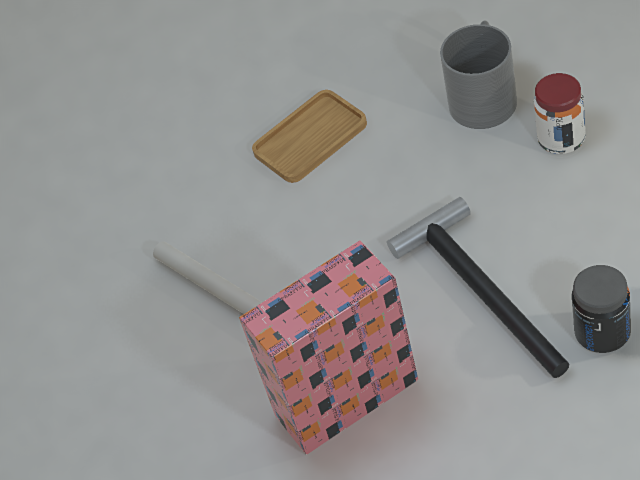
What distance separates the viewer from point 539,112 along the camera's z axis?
197.4 cm

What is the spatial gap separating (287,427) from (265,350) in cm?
18.6

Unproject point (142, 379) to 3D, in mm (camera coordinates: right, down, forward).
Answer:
(-217, 171, 1918)

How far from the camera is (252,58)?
7.317 ft

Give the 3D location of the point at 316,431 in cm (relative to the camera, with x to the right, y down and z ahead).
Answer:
(-0.4, 21.9, 179.2)

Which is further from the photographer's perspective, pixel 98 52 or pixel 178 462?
pixel 98 52

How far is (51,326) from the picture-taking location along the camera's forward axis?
1993 millimetres

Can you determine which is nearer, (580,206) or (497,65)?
(580,206)

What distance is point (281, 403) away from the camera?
5.781ft

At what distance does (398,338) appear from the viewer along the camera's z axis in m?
1.77

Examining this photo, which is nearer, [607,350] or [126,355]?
[607,350]

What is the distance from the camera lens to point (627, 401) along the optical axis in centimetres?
178.2

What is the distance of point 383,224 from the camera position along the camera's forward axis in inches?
78.84

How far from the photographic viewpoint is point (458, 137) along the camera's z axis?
207.1cm

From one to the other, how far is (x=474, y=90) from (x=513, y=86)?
6.6 cm

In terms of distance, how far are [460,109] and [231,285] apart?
0.39 meters

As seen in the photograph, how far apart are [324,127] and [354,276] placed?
0.46m
